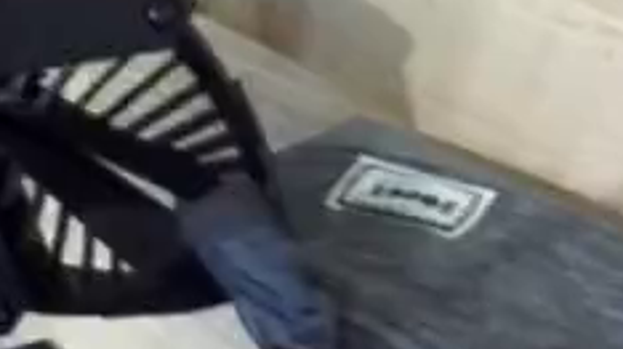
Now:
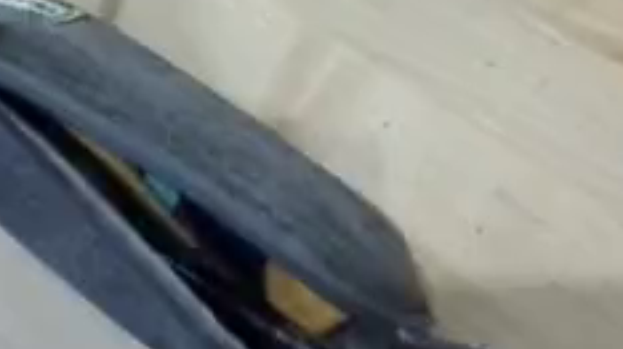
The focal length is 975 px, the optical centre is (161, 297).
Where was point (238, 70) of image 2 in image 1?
out of view
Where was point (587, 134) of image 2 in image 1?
out of view
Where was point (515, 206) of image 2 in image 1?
out of view
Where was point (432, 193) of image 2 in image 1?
out of view
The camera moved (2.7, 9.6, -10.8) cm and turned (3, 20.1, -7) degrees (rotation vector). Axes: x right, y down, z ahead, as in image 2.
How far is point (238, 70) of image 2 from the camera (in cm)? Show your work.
In image 1: out of view, so can't triangulate
Depth by eye ≈ 38.2 cm
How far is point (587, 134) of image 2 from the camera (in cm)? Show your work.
In image 1: out of view, so can't triangulate
Depth by eye ≈ 35.2 cm
